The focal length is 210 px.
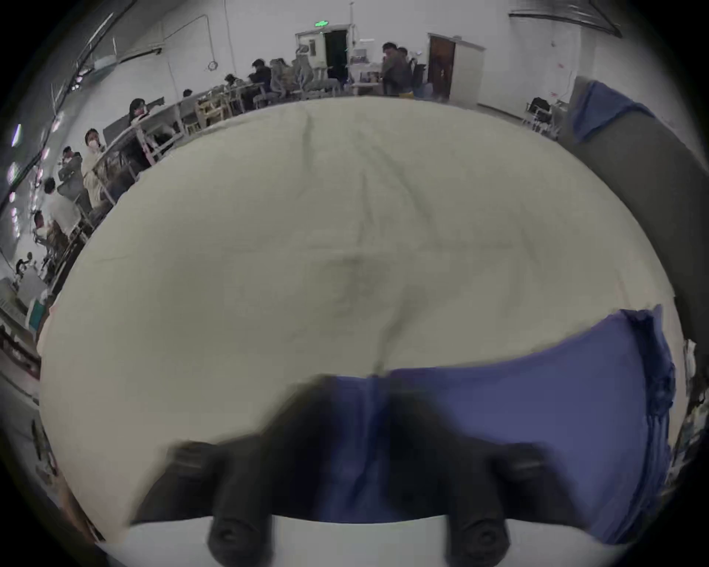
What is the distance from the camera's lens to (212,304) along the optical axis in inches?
6.02

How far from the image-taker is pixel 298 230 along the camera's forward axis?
0.194 m

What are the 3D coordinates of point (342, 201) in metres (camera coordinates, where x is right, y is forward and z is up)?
(-0.013, 0.217, 0.090)

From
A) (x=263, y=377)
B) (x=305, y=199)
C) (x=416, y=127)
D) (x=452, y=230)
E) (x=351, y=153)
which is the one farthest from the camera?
(x=416, y=127)

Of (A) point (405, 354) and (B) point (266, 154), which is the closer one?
(A) point (405, 354)

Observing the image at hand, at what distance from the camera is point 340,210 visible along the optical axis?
208 millimetres

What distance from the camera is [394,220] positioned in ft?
0.645

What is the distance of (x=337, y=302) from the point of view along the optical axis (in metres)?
0.151

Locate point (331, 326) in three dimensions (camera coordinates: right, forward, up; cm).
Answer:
(-1.6, 14.2, -2.9)

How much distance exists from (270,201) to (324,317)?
166 mm

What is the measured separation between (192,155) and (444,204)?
67.1 cm

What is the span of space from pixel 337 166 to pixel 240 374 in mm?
272

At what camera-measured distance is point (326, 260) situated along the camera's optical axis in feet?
0.567

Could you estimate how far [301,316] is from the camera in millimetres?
146

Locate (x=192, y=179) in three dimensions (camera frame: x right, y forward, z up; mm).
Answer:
(-328, 307, 212)

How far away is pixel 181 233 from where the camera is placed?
211 millimetres

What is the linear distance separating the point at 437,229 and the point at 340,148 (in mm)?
228

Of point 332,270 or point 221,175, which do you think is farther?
point 221,175

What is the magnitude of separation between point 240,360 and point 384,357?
10.0cm

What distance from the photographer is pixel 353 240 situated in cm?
18.4

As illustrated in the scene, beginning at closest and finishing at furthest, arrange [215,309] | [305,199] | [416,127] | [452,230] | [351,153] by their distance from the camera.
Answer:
[215,309] → [452,230] → [305,199] → [351,153] → [416,127]

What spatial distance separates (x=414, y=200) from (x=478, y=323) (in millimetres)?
146

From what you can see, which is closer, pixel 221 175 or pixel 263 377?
pixel 263 377
